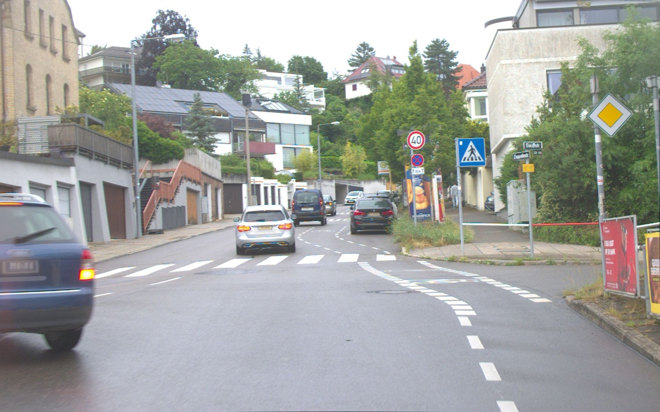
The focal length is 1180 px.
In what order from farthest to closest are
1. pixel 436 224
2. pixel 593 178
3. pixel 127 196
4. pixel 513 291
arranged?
pixel 127 196 > pixel 436 224 > pixel 593 178 > pixel 513 291

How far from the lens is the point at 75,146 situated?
43.2 meters

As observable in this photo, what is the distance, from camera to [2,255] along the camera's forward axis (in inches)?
371

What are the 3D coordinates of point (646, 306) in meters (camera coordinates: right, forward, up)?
(3.68, 13.62, -1.20)

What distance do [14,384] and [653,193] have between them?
26.9 metres

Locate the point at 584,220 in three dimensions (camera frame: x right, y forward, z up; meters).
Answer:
(7.54, 34.52, -0.55)

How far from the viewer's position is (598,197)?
35168 mm

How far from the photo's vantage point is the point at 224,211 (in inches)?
2912

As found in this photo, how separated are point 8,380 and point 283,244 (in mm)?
24998

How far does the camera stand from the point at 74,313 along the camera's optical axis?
31.8ft

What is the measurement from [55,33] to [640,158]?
105 ft

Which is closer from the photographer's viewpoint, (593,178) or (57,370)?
(57,370)

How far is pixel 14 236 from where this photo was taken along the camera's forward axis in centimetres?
987

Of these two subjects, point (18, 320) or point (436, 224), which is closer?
point (18, 320)

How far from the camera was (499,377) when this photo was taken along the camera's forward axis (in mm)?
9721

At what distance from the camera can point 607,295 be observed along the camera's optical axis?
15.7 metres

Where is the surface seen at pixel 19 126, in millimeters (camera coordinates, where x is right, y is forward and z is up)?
(-11370, 43435, 2772)

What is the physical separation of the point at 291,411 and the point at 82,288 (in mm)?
2505

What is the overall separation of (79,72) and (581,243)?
1365 inches

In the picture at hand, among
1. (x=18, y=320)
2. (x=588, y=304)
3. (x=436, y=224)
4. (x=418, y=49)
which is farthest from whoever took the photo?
(x=418, y=49)

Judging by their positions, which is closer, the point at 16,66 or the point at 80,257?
the point at 80,257

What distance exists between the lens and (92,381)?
9.43 m

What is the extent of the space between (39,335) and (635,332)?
6069 millimetres
